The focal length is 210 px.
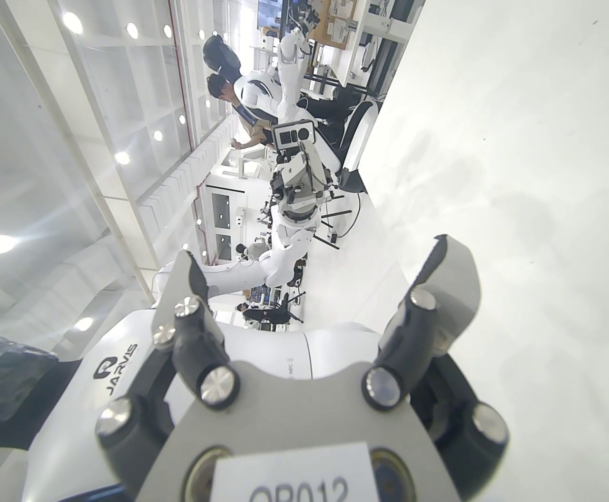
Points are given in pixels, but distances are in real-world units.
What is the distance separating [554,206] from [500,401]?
0.165m

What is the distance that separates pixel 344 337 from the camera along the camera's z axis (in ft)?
1.527

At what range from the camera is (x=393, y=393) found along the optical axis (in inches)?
2.31

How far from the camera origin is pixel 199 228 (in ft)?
18.289

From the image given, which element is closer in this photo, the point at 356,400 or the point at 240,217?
the point at 356,400

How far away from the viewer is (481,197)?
0.739 ft

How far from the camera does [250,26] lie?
4.145 m

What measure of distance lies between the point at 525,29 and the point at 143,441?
379mm

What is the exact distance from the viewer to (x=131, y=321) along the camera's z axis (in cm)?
41.1

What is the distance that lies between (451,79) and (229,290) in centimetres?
65.2

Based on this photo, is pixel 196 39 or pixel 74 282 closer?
pixel 74 282

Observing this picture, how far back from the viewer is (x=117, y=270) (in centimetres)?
401.3

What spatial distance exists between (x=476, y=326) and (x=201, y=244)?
6.420m

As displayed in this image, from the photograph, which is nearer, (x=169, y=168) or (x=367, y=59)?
(x=367, y=59)

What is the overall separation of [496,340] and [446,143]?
0.236 meters

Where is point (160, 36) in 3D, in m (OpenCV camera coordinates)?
(-2.723, -3.532, 3.730)

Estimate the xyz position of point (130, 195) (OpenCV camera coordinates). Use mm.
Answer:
(-2961, -661, 3413)

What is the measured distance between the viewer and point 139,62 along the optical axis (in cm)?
346.5

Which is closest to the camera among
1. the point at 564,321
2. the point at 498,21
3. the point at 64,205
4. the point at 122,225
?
the point at 564,321

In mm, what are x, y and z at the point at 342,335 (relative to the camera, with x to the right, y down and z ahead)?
(62, 220, 471)

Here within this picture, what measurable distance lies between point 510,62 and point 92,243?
512.9cm

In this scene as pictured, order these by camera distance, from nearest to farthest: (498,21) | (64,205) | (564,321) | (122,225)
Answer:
(564,321), (498,21), (64,205), (122,225)

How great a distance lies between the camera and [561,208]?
0.529ft
